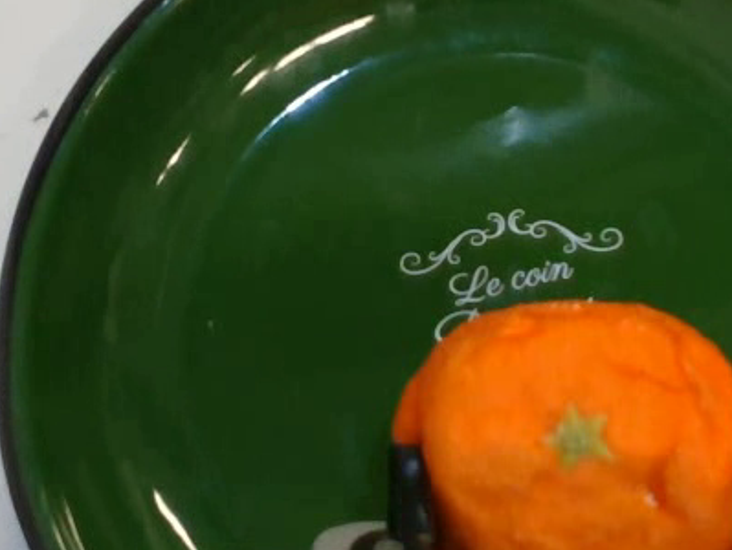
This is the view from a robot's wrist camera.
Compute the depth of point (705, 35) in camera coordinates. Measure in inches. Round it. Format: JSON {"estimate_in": 11}
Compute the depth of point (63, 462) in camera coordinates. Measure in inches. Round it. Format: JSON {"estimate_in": 10}
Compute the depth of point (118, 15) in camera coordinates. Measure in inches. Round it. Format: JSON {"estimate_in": 12}
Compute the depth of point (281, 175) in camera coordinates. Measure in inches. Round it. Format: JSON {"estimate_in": 11}
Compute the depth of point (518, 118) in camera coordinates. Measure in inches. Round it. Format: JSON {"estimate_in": 11}
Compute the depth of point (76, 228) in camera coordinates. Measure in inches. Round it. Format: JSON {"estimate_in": 10}
